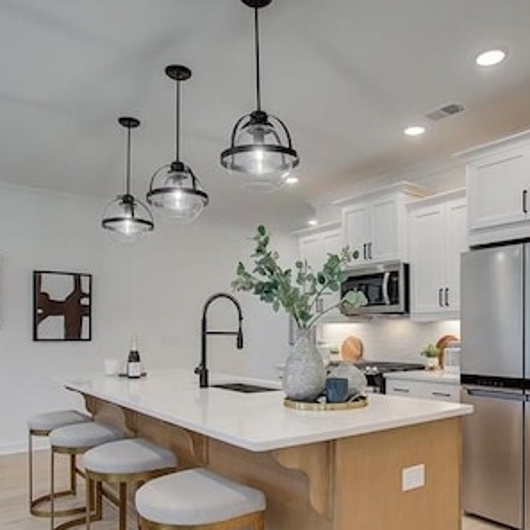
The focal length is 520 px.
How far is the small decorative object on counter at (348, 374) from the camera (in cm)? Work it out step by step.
Endpoints: (329, 366), (364, 395)
Physical size ~ 19.3 cm
Size in pixels = sqrt((364 - 329)**2 + (395 - 366)**2) = 45 px
Distance = focal length * physical size / size in pixels = 520 * 19.3 / 45 = 223.0 cm
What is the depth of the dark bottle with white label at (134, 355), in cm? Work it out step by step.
Endpoints: (131, 336), (136, 379)
Physical size ~ 28.2 cm
Size in pixels = sqrt((136 - 131)**2 + (379 - 336)**2) = 43 px
Distance = focal length * physical size / size in pixels = 520 * 28.2 / 43 = 341.0 cm
